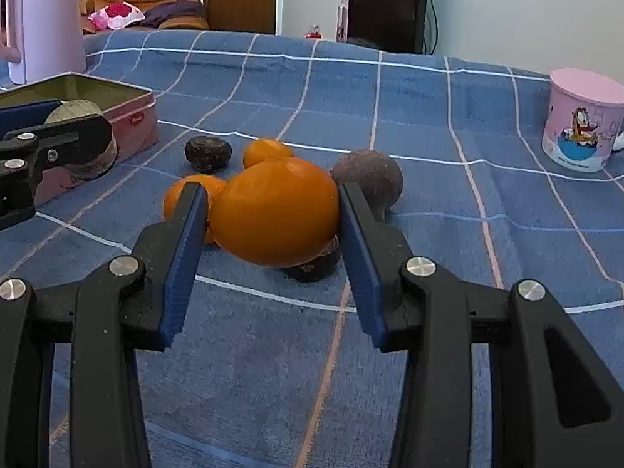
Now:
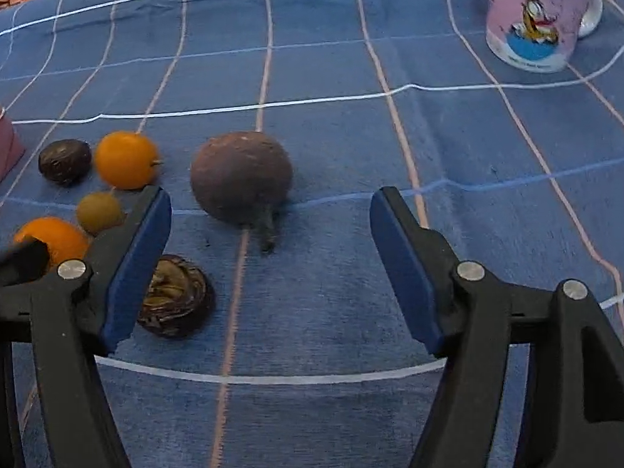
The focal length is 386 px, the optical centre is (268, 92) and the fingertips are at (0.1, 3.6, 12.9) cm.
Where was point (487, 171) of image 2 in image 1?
[532, 219]
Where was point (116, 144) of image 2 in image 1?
[264, 145]
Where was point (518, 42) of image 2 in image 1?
[566, 144]
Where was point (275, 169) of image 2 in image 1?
[396, 178]
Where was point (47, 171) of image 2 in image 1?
[193, 154]
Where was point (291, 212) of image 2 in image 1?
[395, 216]
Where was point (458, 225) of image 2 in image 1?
[512, 241]
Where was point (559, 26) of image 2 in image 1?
[598, 132]
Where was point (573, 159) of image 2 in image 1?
[597, 223]
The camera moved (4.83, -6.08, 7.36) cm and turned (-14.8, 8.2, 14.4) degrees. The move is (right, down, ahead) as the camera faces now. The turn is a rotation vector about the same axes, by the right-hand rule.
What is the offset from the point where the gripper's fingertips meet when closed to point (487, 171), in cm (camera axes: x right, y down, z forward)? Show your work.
Match in image 1: (532, 219)
Lens distortion: large, but it mostly cancels out here
Corrected for the turn = (532, 219) rotated by (14.8, -8.2, -14.4) degrees = (461, 55)
Parallax in y = 55 - 171 = -116 px
Pixels from centre = 55 - 92 = -37 px
Depth = (focal length · move down - pixels from centre · move ahead) / parallax = (386 · (-6.08) - (-37) · 7.36) / (-116) = (-2346.88 - (-272.32)) / (-116) = -2074.56 / (-116) = 17.9 cm
Right of the camera ≈ 11.7 cm
Down from the camera ≈ 4.2 cm
From the fingertips = (right, down, depth) - fingertips = (11.7, 4.2, 17.9) - (0.1, 3.6, 12.9) = (11.6, 0.6, 5.0) cm
Between the fingers? no
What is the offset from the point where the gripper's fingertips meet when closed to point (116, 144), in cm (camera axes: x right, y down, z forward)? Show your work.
Match in image 1: (264, 145)
Lens distortion: too large to triangulate
Estimated depth ≈ 21.3 cm
Right of the camera ≈ -8.9 cm
Down from the camera ≈ 3.0 cm
From the fingertips = (right, down, depth) - fingertips = (-8.9, 3.0, 21.3) - (0.1, 3.6, 12.9) = (-9.0, -0.6, 8.4) cm
Between the fingers? no
